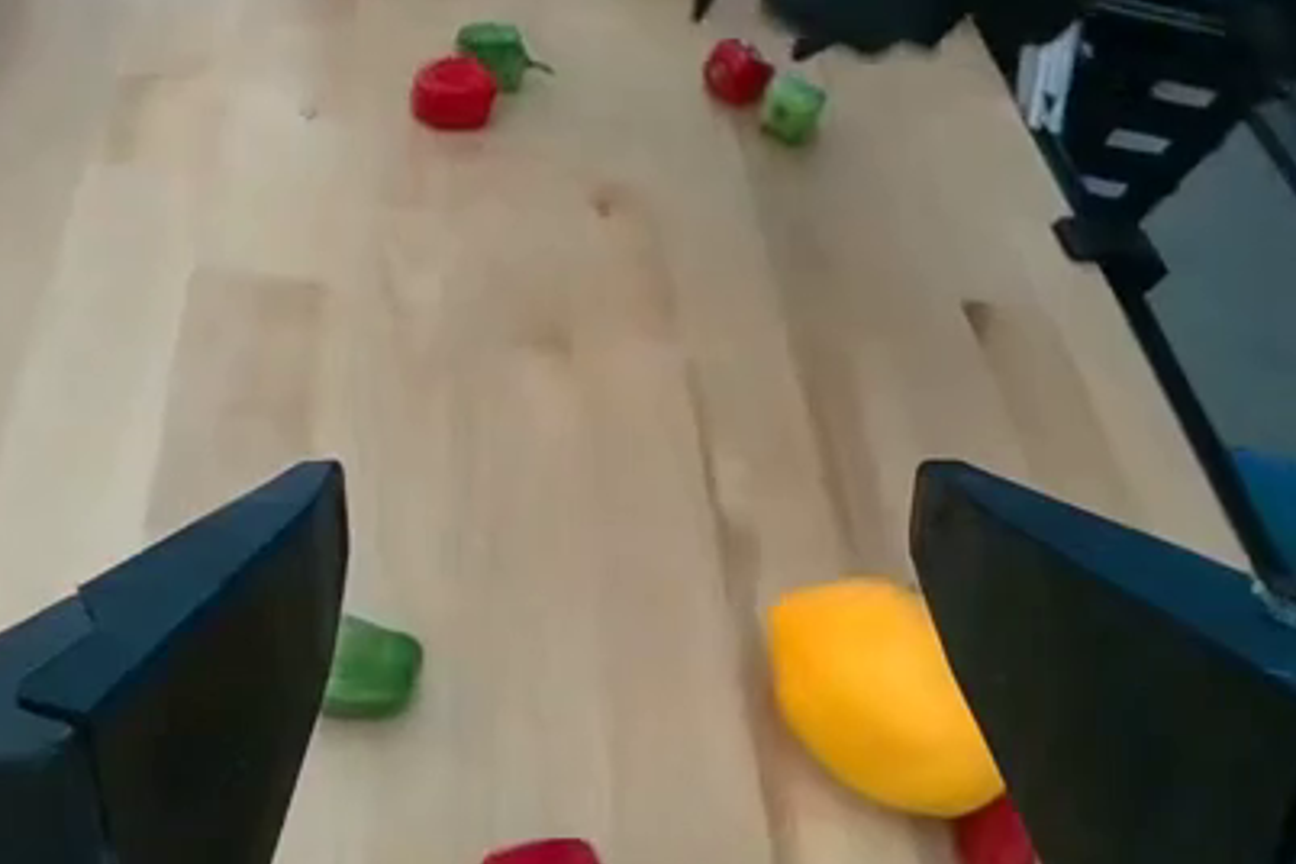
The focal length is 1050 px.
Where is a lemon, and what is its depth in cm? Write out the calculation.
Location: (868, 694)
Opposite edges: (822, 587), (921, 815)
Size in the image = sqrt((921 - 822)^2 + (815 - 587)^2) = 249 px
Physical size ≈ 6.8 cm
Distance = focal length * physical size / size in the image = 1050 * 6.8 / 249 = 28.7 cm
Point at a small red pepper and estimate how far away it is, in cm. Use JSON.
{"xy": [739, 72], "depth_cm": 51.3}
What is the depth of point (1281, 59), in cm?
69.0
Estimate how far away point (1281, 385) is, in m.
1.669
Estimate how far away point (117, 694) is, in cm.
6.2
